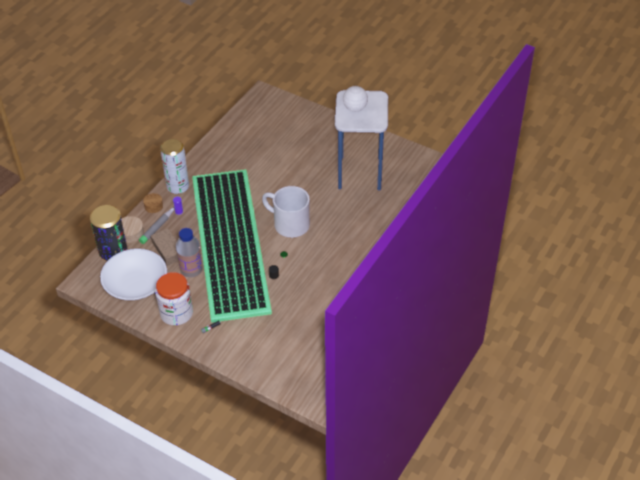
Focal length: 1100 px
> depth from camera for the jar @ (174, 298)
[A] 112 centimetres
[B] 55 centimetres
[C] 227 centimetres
C
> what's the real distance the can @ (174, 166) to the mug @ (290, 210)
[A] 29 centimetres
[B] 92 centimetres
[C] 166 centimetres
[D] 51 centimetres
A
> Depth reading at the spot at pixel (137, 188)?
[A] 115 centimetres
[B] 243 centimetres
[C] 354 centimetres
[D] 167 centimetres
C
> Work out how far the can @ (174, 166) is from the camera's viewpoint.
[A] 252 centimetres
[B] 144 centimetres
A
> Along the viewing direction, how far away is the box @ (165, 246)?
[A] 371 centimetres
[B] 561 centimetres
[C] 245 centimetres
C
